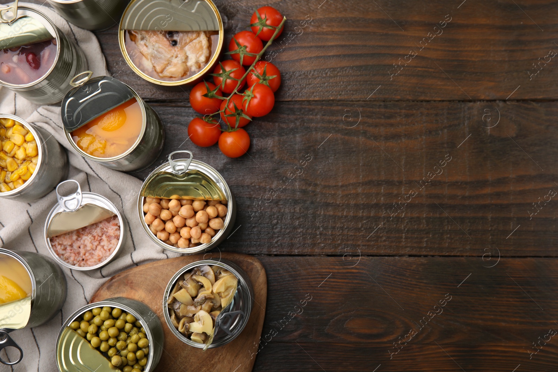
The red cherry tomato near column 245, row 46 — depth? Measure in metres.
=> 0.362m.
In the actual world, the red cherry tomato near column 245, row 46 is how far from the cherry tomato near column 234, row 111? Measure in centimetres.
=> 5.4cm.
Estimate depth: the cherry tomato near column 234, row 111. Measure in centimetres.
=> 38.2cm.
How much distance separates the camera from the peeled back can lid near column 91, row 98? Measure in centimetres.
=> 34.4cm.
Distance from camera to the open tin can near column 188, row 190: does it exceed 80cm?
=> No.
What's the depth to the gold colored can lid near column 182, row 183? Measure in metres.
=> 0.358m.
